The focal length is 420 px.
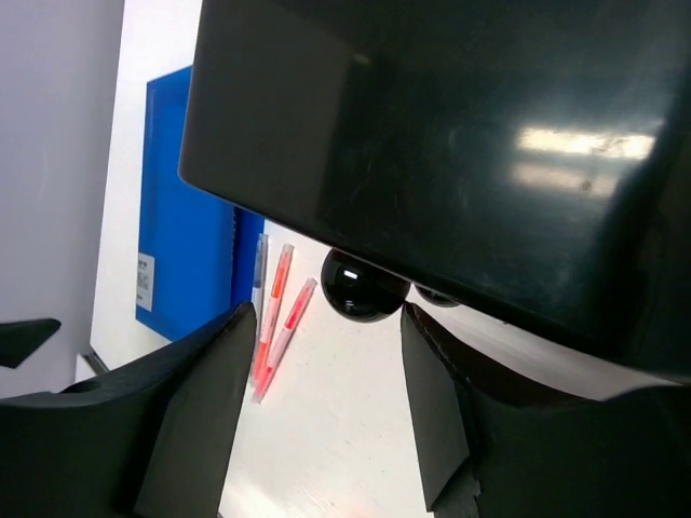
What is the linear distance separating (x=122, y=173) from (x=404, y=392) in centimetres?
55.4

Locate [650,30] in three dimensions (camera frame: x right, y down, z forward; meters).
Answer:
(0.049, -0.037, 0.067)

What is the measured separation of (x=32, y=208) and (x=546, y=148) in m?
0.796

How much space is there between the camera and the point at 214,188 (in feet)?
0.496

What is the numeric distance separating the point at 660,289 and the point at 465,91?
0.170ft

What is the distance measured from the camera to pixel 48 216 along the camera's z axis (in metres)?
0.681

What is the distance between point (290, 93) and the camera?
0.122 m

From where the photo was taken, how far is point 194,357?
93mm

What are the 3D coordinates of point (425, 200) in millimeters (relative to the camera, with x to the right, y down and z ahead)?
(18, -15, 95)

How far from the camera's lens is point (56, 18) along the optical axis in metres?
0.613

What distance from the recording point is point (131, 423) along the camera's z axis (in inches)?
2.48

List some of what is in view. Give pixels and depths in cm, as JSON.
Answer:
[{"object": "round black knob", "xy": [362, 286], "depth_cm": 13.7}]

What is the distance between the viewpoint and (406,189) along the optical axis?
98 mm

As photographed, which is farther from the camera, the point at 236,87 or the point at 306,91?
the point at 236,87

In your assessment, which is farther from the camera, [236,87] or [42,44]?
[42,44]

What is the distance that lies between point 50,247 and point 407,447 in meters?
0.681

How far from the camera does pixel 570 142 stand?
0.075 metres

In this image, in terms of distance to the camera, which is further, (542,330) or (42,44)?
(42,44)
